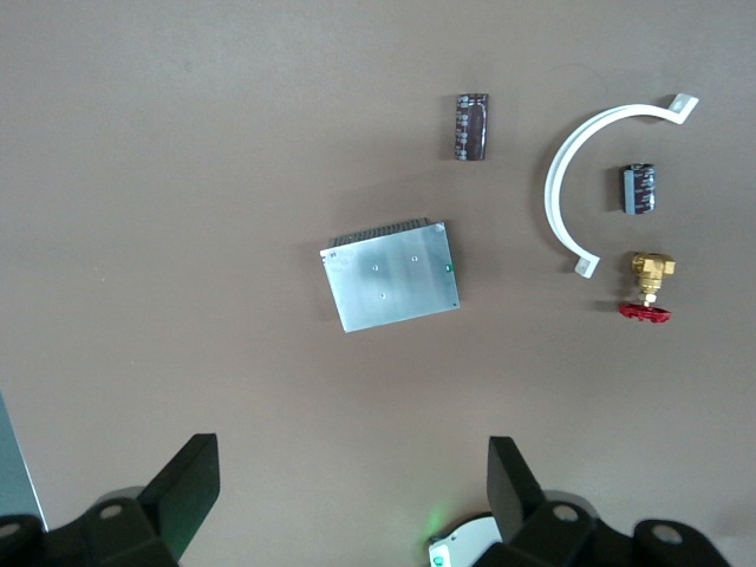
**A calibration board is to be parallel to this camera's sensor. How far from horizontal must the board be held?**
22 degrees

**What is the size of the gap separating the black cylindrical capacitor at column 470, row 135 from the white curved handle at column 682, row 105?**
7.1 cm

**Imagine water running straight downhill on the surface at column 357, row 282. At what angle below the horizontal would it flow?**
0 degrees

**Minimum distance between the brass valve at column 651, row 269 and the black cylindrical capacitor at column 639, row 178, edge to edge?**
5.5 cm

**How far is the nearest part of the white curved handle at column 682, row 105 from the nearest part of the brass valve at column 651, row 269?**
4.9 cm

